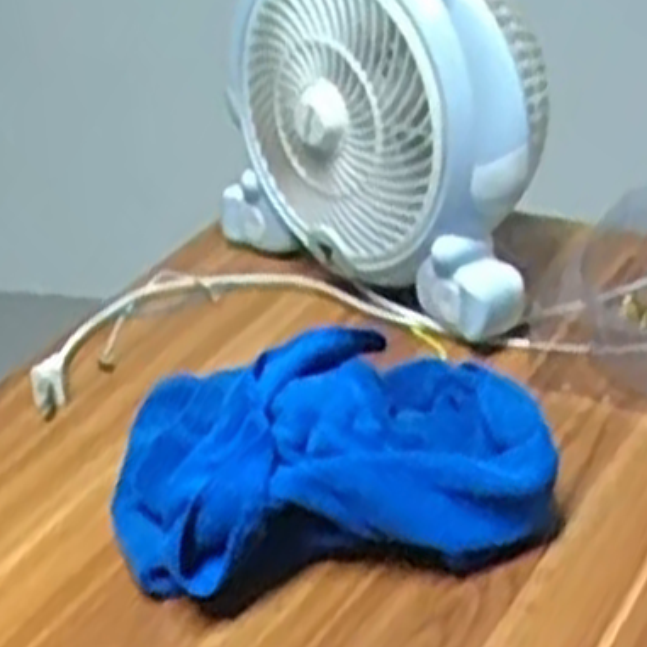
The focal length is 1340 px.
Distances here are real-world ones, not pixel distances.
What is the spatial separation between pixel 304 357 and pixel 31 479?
0.19m

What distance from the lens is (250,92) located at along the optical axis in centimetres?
92.1

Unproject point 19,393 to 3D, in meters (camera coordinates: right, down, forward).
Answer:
(-0.190, 0.044, 0.842)

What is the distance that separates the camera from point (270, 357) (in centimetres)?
69.1

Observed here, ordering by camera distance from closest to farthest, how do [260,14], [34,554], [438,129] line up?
1. [34,554]
2. [438,129]
3. [260,14]

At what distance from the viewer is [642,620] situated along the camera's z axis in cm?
60.1

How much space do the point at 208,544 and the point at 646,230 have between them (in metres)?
0.47

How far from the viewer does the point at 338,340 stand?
0.70 m

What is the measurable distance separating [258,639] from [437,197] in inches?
12.23

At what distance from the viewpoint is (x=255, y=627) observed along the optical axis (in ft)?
2.03

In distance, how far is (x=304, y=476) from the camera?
0.64 metres

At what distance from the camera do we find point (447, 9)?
0.78m

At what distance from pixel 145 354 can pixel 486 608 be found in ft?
1.10

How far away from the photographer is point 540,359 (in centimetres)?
78.0

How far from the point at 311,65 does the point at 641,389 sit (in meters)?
0.29

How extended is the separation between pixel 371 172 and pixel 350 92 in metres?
0.05

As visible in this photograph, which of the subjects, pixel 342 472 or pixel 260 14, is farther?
pixel 260 14

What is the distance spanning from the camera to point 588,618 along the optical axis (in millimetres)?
606

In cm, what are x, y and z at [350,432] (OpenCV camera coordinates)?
(1.3, 5.3, 64.7)

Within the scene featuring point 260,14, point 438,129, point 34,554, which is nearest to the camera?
point 34,554

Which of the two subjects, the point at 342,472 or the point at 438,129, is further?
the point at 438,129

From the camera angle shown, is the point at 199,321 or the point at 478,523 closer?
the point at 478,523

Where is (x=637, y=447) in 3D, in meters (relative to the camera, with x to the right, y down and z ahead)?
(0.169, 0.067, 0.714)
